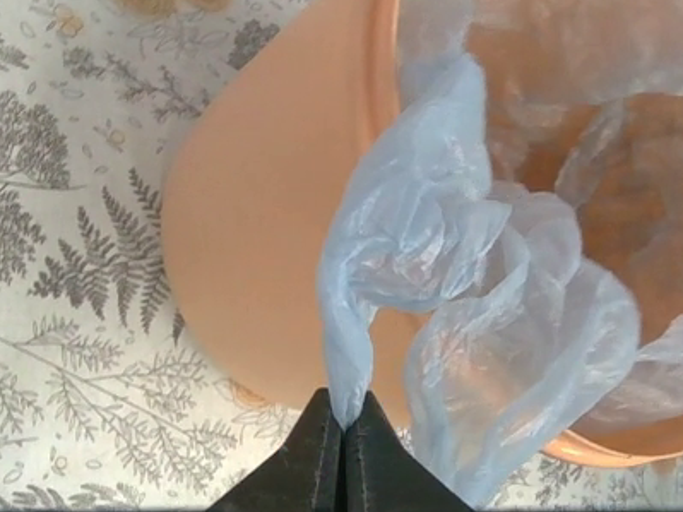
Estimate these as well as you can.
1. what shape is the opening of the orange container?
It looks rounded, with a curved rim, though part of it is out of frame.
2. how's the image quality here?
bright enough, slightly soft
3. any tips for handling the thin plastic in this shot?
Pull it slowly and gently so the thin film doesn't tear or slip out of the jaws.
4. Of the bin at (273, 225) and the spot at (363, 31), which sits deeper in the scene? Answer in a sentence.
Of the bin at (273, 225) and the spot at (363, 31), the one with the larger depth is the bin at (273, 225).
